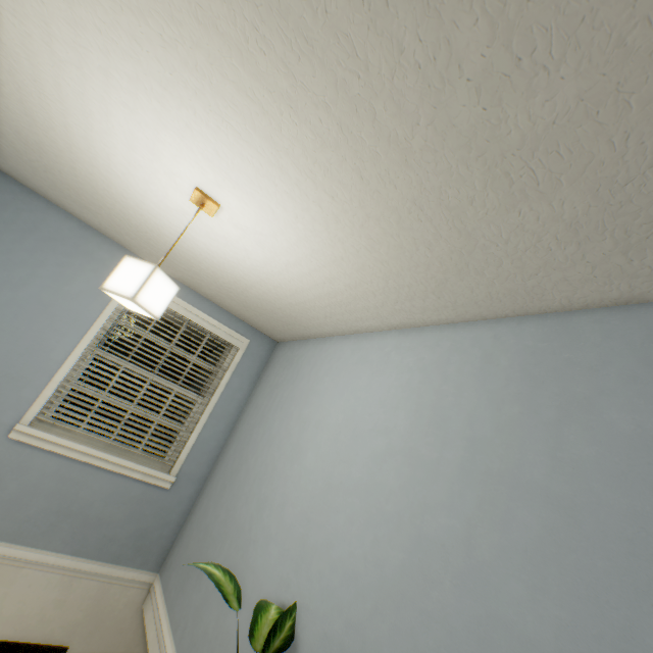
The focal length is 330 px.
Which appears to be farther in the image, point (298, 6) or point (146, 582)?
point (146, 582)

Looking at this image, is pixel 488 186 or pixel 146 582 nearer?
pixel 488 186

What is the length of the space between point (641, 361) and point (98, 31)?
7.11ft

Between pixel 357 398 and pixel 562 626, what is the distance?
1.36 meters

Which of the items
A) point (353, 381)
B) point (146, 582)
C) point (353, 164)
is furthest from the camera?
point (146, 582)

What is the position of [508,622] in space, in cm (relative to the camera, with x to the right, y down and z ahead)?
(56, 91, 101)

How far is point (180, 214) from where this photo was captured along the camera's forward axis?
2047mm

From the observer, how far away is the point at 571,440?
113 cm

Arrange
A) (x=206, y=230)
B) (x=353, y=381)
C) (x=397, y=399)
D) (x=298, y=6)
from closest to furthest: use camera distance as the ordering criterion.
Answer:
(x=298, y=6), (x=397, y=399), (x=206, y=230), (x=353, y=381)

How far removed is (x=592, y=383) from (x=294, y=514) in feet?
5.63

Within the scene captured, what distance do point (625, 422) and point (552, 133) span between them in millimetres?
916

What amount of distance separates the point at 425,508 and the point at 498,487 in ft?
1.08

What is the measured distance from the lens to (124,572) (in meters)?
2.84

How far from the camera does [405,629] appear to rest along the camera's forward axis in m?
1.21

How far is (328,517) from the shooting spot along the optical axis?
1.79 meters

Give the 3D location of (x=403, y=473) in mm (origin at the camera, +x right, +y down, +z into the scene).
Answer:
(372, 711, 1575)

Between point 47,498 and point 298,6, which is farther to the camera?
point 47,498

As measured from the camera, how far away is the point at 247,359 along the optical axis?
3.60m

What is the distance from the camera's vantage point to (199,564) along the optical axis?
1.48 meters

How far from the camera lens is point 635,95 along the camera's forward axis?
71 centimetres

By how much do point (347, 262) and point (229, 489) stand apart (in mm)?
2256

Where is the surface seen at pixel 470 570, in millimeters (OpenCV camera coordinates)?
(510, 864, 1154)

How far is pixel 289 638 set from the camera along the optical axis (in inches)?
53.1
